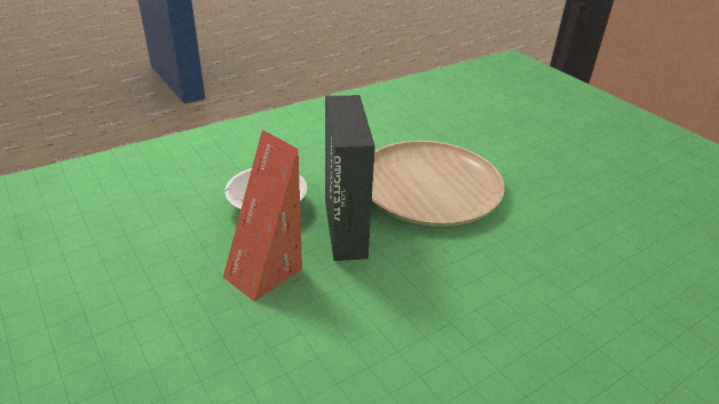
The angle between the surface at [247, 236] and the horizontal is 66°.
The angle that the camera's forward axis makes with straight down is 54°.
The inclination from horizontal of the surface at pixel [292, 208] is 90°.
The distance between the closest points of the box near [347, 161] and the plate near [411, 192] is 0.007 meters.
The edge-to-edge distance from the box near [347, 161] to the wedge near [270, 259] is 0.038 meters.
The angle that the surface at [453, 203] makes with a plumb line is 90°.
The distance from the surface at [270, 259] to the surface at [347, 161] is 0.130 meters.
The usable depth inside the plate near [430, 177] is 0.017 meters.
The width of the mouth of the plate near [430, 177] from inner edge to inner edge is 0.192 meters.
